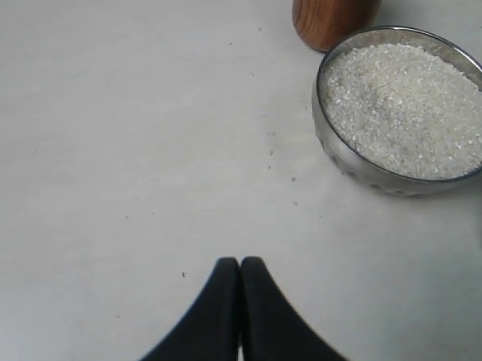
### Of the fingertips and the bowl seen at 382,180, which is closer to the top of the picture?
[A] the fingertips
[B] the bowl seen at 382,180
[B]

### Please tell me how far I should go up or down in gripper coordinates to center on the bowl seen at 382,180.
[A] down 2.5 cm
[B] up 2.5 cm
[A]

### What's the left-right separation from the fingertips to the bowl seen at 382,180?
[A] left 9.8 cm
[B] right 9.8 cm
[B]

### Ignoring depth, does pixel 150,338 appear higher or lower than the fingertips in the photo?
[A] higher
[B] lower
[B]

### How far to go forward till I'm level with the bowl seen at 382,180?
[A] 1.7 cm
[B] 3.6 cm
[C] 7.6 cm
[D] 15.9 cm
[D]

